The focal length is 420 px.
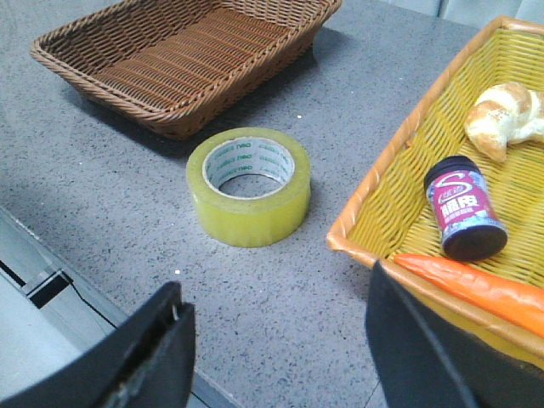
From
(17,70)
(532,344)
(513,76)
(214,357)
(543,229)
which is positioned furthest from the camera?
(17,70)

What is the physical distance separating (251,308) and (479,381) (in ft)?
0.908

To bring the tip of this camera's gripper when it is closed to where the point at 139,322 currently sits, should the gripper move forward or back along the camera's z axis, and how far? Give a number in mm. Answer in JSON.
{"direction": "back", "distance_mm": 28}

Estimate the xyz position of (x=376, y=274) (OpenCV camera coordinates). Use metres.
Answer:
(0.029, 0.022, 0.115)

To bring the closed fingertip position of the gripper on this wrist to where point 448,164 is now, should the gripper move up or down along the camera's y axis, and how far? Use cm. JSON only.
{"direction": "up", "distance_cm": 5.7}

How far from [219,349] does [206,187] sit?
0.426 ft

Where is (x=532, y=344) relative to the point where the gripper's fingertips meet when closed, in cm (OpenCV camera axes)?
(14.7, 5.4, 12.4)

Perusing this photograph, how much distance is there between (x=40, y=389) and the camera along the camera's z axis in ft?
0.220

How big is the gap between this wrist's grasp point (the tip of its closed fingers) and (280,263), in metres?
0.245

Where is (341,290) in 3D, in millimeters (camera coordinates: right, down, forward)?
(58, 78, 341)

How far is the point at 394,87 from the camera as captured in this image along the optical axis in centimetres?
53.8

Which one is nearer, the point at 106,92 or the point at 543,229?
the point at 543,229

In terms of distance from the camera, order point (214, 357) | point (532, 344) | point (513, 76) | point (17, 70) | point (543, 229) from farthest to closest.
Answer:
point (17, 70), point (513, 76), point (543, 229), point (214, 357), point (532, 344)

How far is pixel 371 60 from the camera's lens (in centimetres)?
58.2

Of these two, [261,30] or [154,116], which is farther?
[261,30]

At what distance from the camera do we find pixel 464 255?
1.104 ft

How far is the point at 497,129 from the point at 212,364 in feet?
1.109

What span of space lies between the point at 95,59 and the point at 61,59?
4.3 centimetres

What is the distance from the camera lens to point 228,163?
41.3cm

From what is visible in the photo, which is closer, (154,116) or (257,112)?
(154,116)

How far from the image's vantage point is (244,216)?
0.339 metres

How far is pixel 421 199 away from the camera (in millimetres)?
381

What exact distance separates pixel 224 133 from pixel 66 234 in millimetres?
172

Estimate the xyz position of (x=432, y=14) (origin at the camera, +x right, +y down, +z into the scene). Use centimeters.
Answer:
(26.0, -28.7, 67.4)

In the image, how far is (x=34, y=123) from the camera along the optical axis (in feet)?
1.622

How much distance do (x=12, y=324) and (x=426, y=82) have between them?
118.9 cm

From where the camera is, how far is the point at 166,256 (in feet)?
1.203
